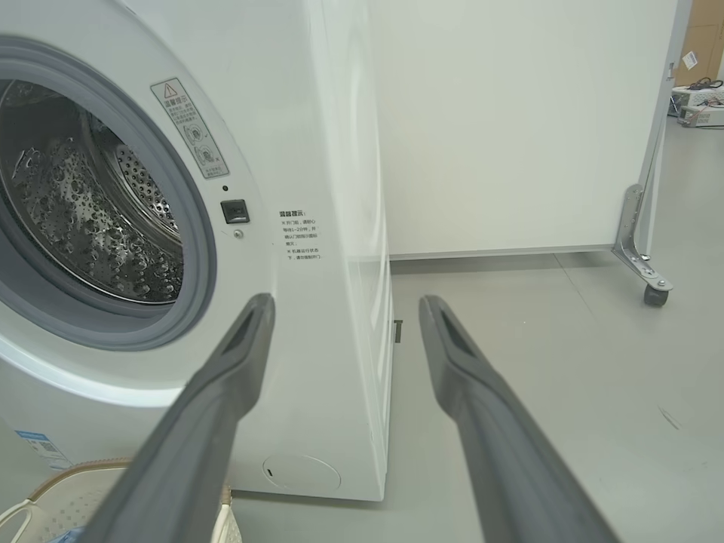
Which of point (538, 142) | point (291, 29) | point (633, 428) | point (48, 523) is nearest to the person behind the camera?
point (291, 29)

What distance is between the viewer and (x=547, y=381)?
2.317 ft

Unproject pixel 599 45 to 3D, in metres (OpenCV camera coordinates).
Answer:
(0.457, -0.436, 0.735)

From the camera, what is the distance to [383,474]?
1.704 ft

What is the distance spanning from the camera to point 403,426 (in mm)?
648

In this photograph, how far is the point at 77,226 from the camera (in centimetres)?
59.0

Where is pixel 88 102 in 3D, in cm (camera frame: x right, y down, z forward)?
(-20.8, -12.9, 26.1)

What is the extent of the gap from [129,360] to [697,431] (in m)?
0.829

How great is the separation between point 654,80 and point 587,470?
2.449 ft

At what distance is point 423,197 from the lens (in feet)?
3.014

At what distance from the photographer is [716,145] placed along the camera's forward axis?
5.752 ft

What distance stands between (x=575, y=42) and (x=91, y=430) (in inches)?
41.88

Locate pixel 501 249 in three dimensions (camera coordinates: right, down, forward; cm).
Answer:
(35.4, -5.7, 98.7)

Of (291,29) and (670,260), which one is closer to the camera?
(291,29)

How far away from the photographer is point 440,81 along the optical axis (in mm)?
781

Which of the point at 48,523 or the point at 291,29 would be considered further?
the point at 48,523

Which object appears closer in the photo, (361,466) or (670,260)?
(361,466)

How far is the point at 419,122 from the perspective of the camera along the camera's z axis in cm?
82.6

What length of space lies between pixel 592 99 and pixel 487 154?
22.3 centimetres

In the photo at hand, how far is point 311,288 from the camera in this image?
326mm

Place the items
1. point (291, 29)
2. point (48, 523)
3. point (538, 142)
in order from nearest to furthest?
point (291, 29)
point (48, 523)
point (538, 142)

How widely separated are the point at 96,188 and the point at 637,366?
1051 mm

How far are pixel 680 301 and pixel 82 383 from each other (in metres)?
1.147
